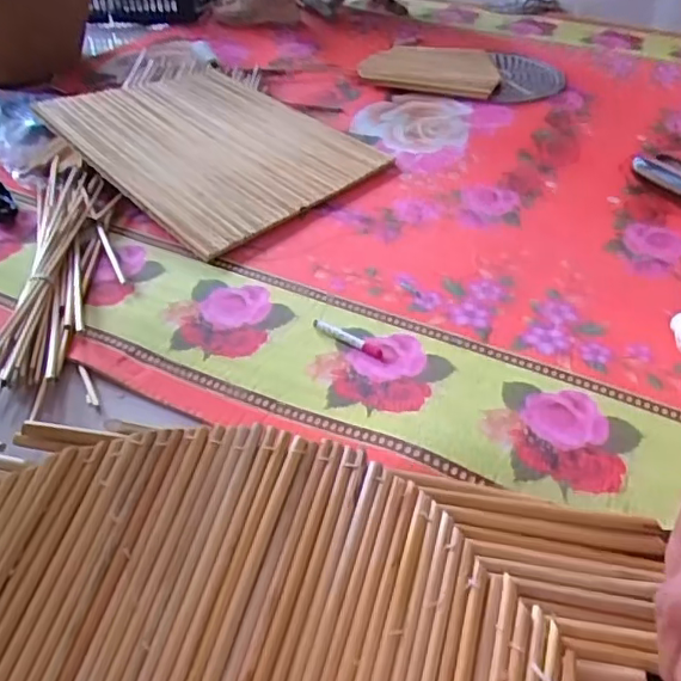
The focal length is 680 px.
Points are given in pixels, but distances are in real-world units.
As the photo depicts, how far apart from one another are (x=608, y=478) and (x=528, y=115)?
36.34 inches

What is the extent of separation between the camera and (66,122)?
118.2 cm

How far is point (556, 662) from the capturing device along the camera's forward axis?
30.7cm

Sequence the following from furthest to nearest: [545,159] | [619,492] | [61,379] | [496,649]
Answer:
[545,159] > [61,379] > [619,492] > [496,649]

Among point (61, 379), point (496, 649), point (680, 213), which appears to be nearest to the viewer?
point (496, 649)

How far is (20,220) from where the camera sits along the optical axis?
112.0cm

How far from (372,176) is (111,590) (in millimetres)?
992

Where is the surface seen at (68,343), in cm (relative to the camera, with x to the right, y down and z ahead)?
(-35.0, 0.4, 88.2)

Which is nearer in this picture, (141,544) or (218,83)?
(141,544)

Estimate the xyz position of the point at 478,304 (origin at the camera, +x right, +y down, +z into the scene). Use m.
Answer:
(0.196, -0.052, 0.973)

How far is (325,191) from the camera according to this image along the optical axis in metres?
1.170

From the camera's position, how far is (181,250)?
1056mm

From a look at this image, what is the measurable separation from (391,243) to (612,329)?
13.74 inches

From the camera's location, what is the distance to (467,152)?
4.289ft

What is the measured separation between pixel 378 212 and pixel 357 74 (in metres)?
0.552

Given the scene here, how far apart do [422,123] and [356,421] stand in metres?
0.792

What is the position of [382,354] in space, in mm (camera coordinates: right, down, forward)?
(55, 18, 887)

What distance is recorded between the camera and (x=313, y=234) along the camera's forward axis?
1.083 m

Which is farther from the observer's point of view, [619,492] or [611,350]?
[611,350]

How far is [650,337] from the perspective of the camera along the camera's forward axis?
91.9cm

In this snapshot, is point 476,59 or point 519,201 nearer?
point 519,201

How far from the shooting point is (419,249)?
1066 mm

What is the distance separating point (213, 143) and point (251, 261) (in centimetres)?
32.0
